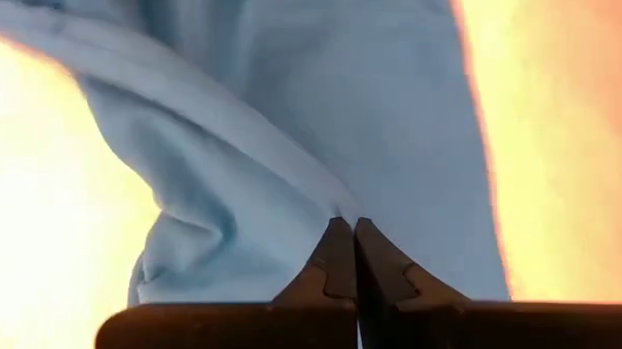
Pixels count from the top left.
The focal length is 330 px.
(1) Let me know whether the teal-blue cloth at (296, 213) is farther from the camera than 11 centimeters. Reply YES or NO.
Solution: YES
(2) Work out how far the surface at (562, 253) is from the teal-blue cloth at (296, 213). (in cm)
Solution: 14.4 centimeters
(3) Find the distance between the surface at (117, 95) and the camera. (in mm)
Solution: 169 millimeters
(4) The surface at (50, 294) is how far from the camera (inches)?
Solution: 7.0 inches
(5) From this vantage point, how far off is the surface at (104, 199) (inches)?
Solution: 7.0 inches
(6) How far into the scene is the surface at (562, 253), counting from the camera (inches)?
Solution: 6.8 inches
